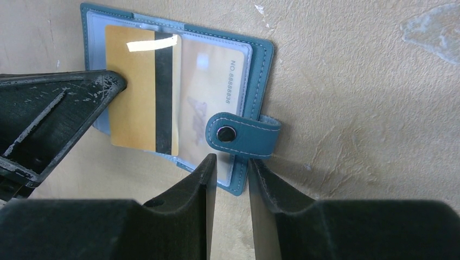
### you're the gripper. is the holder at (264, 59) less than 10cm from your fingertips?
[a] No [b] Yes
b

